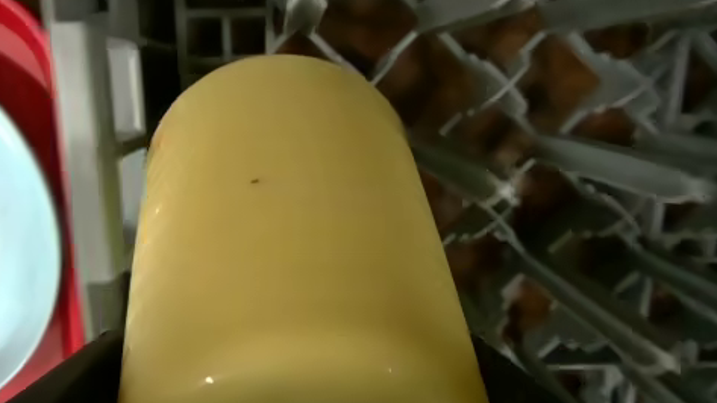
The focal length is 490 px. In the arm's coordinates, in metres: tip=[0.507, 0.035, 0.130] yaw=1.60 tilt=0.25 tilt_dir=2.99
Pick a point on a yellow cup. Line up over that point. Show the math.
Yellow cup: pixel (297, 343)
Where the gripper would land: (276, 203)
Error right in the image ≈ 0.001 m
Error up in the image ≈ 0.019 m (as if seen from straight overhead; perspective puts the point's pixel below the landing spot)
Image right, in the arm's axes = (cos(yaw), sin(yaw)) = (cos(1.60), sin(1.60)) = (-0.029, 1.000)
Image up, in the arm's axes = (-sin(yaw), cos(yaw)) = (-1.000, -0.029)
Move = error right × image right + error up × image up = 0.001 × (-0.029, 1.000) + 0.019 × (-1.000, -0.029) = (-0.019, 0.000) m
New position = tip + move = (0.507, 0.035) + (-0.019, 0.000) = (0.488, 0.035) m
Length of the move = √((-0.019)² + 0.000²) = 0.019 m
Lined up to begin with (within 0.02 m)? 0.019 < 0.02, so yes
